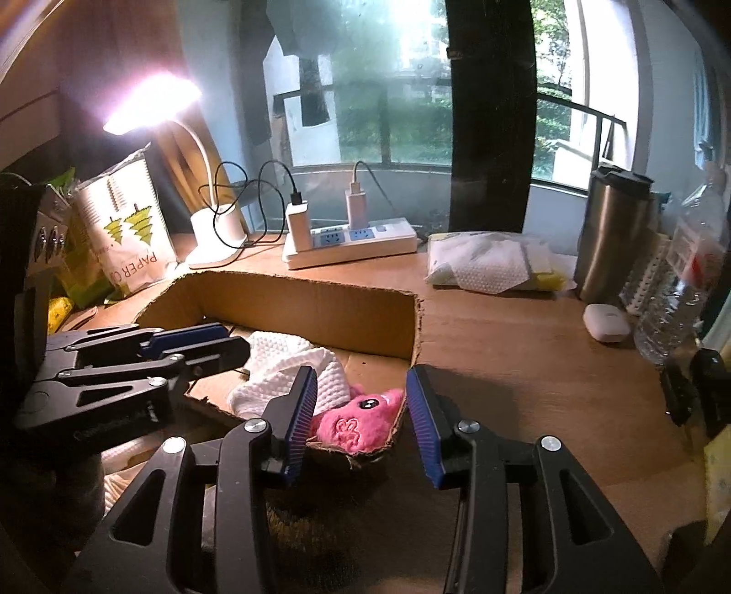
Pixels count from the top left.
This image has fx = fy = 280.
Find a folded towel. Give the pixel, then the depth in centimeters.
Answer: 492,265, 29.9 cm
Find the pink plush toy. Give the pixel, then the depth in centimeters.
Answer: 357,422, 15.0 cm
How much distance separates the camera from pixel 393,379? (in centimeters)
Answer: Close to 22.8 cm.
